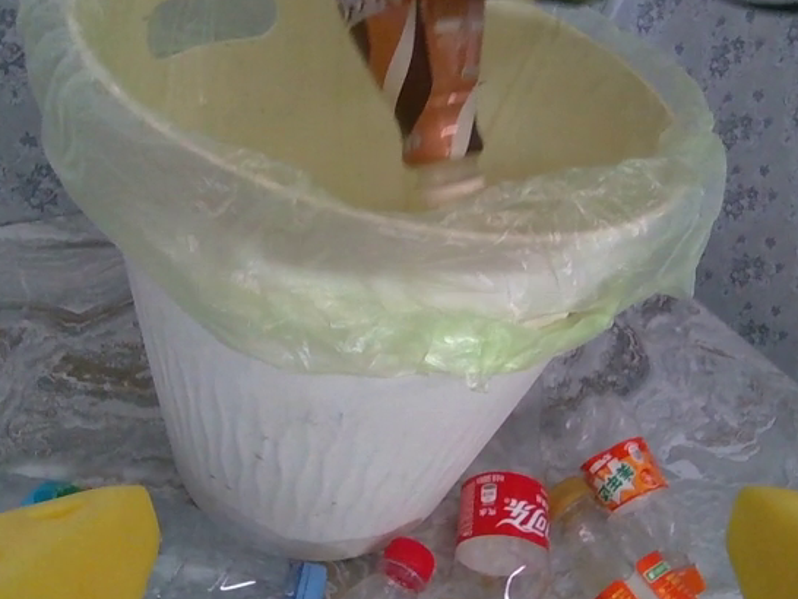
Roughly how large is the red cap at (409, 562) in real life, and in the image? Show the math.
True size ≈ 3.3 cm
Opposite edges: (386, 547), (431, 577)
Apparent size = √((431 - 386)² + (577 - 547)²) = 54 px
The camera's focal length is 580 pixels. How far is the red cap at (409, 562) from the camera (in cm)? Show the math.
Distance = focal length · true size / apparent size = 580 · 3.3 / 54 = 35.4 cm
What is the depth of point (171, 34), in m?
0.289
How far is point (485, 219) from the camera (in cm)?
16.5
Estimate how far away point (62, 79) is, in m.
0.168
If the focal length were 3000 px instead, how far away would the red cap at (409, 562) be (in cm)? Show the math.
Distance = focal length · true size / apparent size = 3000 · 3.3 / 54 = 183.3 cm
